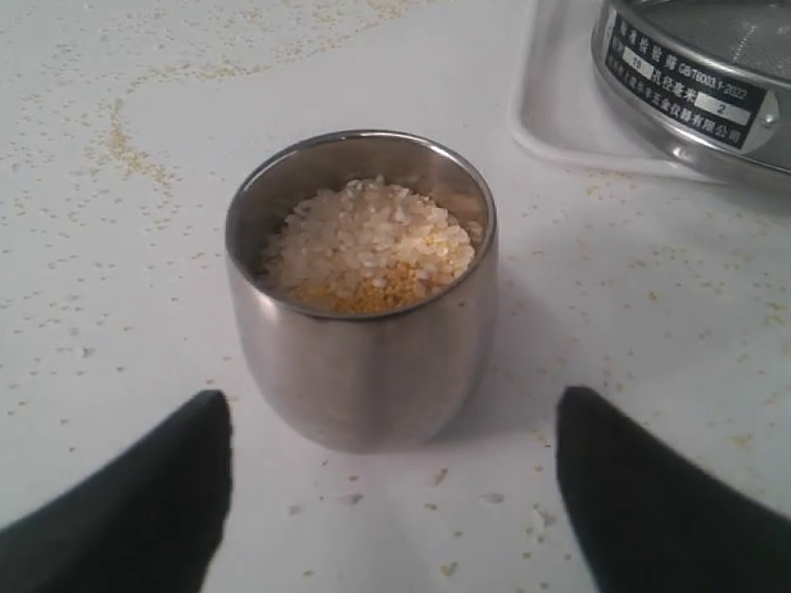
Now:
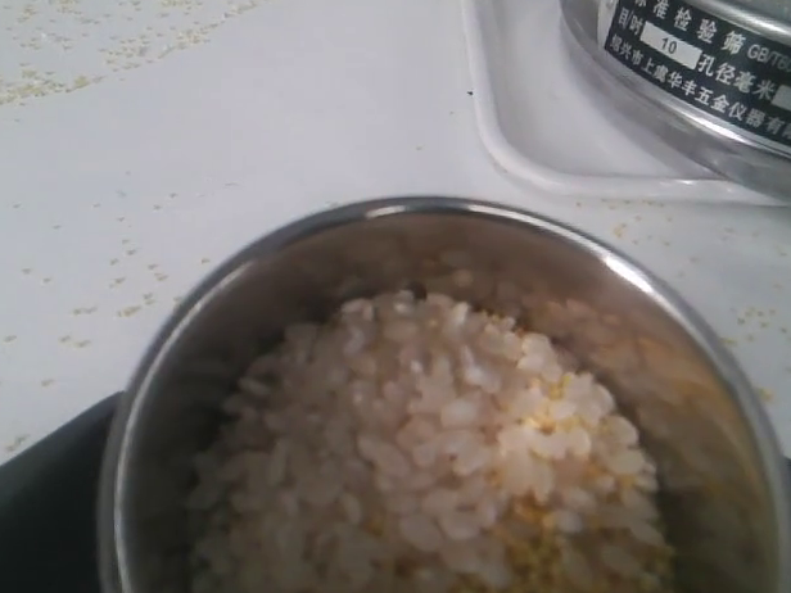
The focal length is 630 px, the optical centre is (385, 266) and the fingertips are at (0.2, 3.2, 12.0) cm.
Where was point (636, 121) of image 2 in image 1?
[624, 119]
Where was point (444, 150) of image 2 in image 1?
[480, 128]
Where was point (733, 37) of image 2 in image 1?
[670, 58]
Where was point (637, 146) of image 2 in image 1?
[627, 139]
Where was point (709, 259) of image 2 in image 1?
[650, 214]
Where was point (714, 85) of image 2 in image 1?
[661, 91]
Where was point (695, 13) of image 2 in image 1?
[649, 41]
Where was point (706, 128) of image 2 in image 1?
[658, 122]
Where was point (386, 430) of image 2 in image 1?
[350, 230]
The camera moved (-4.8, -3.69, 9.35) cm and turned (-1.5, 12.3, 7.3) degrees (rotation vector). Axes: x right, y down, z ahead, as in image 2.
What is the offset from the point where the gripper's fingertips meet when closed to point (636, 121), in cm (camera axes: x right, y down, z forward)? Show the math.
Match in image 1: (624, 119)
Lens distortion: small
With the camera's turn undone = (624, 119) rotated by (1.5, -12.3, -7.3) degrees = (460, 90)
Disparity in x = 460 − 636 = -176 px
Pixels from centre = 460 − 385 = 75 px
Depth = (focal length × move right − pixels from centre × move ahead) / disparity = (630 × (-4.8) − 75 × 9.35) / (-176) = (-3024 − 701.25) / (-176) = -3725.25 / (-176) = 21.2 cm
Right of the camera = (x − centre x) × depth / focal length = (636 − 385) × 21.2 / 630 = 8.4 cm
Down from the camera = (y − centre y) × depth / focal length = (121 − 266) × 21.2 / 630 = -4.9 cm
Offset = (right, down, depth) − fingertips = (8.4, -4.9, 21.2) − (0.2, 3.2, 12.0) = (8.2, -8.1, 9.2) cm
Between the fingers? no
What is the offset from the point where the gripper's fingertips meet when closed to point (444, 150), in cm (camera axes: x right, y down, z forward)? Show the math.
Match in image 1: (480, 128)
Lens distortion: small
With the camera's turn undone = (480, 128) rotated by (1.5, -12.3, -7.3) degrees = (325, 109)
Disparity in x = 325 − 444 = -119 px
Pixels from centre = 325 − 385 = -60 px
Depth = (focal length × move right − pixels from centre × move ahead) / disparity = (630 × (-4.8) − (-60) × 9.35) / (-119) = (-3024 − (-561)) / (-119) = -2463 / (-119) = 20.7 cm
Right of the camera = (x − centre x) × depth / focal length = (444 − 385) × 20.7 / 630 = 1.9 cm
Down from the camera = (y − centre y) × depth / focal length = (150 − 266) × 20.7 / 630 = -3.8 cm
Offset = (right, down, depth) − fingertips = (1.9, -3.8, 20.7) − (0.2, 3.2, 12.0) = (1.7, -7.0, 8.7) cm
Between the fingers? no
